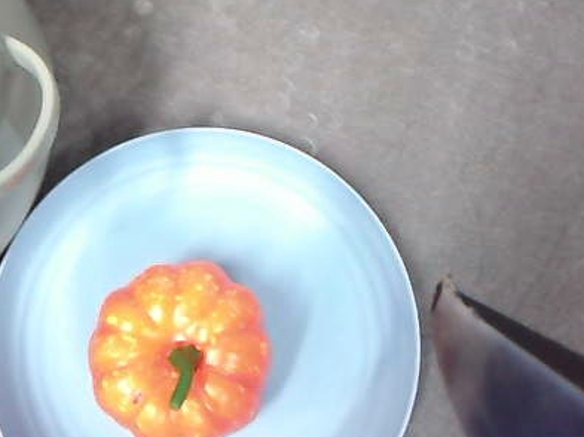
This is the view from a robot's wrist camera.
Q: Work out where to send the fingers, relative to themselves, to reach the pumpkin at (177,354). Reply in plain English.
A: About 0.009 meters to the left, 0.094 meters down and 0.110 meters forward.
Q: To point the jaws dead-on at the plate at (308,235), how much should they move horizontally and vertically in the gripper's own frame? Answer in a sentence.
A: In the gripper frame, pointing the fingers straight at the plate at (308,235) calls for a shift of 0.056 meters to the right and 0.083 meters down.
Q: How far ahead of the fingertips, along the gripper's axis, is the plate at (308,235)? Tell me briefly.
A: Roughly 0.193 meters.
